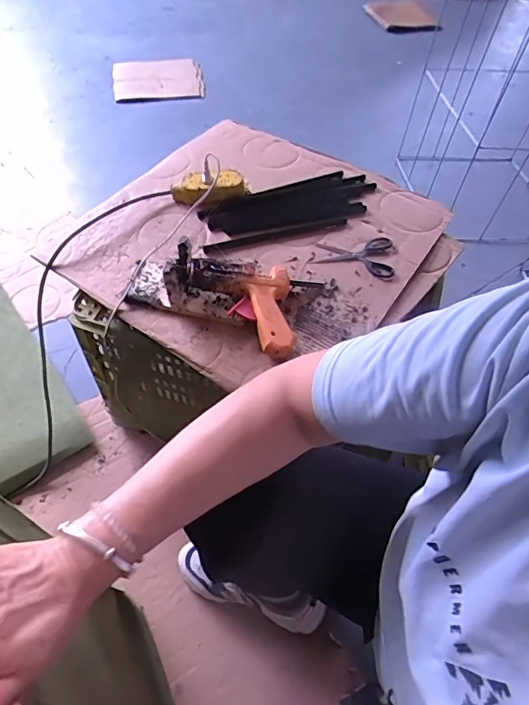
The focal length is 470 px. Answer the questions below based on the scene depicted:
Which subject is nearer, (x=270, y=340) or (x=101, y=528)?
(x=101, y=528)

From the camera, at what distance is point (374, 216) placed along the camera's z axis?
87.6 cm

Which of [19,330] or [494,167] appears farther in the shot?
[494,167]

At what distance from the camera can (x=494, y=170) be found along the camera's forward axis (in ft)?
5.13

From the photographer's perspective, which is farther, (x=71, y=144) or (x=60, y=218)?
(x=71, y=144)

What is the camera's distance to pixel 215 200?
0.86 meters

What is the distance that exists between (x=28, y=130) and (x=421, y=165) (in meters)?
1.28

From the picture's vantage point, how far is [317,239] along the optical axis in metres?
0.84

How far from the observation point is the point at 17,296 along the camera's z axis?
3.831 feet

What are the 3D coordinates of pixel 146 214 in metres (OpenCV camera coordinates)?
(-0.215, -0.252, 0.861)

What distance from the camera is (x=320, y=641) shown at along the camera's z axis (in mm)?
784

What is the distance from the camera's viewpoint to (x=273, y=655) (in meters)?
0.78

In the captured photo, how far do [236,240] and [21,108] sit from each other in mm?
1269

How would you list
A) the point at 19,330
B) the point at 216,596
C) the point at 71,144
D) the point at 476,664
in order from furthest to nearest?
the point at 71,144 → the point at 19,330 → the point at 216,596 → the point at 476,664

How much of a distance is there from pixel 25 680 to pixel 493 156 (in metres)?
1.72

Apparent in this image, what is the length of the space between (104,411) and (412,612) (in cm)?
78.0

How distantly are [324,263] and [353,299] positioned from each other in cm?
8.7

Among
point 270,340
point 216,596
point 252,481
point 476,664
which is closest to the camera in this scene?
point 476,664

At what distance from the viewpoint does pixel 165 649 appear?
78.4 cm

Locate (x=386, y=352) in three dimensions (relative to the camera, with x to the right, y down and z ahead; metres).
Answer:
(0.083, 0.000, 0.321)

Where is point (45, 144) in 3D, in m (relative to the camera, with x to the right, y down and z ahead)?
(-0.696, -0.665, 1.511)

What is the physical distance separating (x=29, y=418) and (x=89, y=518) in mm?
671

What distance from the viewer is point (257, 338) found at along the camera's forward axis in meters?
0.70
